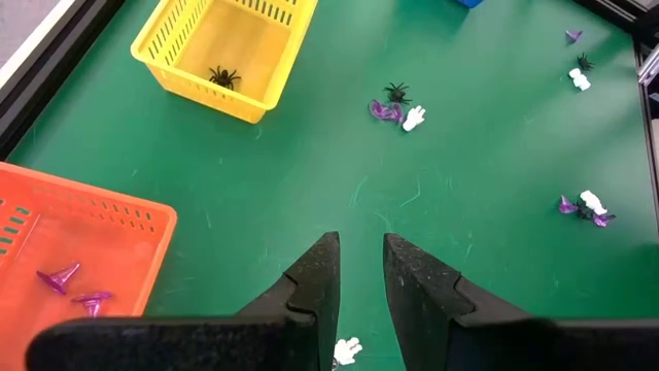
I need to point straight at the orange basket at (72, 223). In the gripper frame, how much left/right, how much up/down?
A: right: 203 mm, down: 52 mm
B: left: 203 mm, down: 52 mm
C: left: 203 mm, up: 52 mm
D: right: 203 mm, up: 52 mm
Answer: B
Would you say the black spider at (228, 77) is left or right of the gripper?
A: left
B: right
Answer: A
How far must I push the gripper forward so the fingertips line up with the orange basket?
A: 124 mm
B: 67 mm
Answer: A
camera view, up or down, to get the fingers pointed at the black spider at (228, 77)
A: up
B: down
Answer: A
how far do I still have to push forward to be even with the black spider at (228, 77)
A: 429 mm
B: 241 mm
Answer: B
